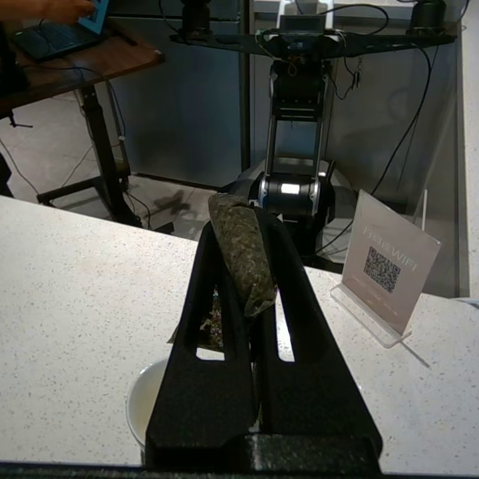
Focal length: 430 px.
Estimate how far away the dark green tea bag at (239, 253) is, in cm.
11.0
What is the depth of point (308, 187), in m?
1.253
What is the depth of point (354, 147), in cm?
161.3
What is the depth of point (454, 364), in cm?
46.2
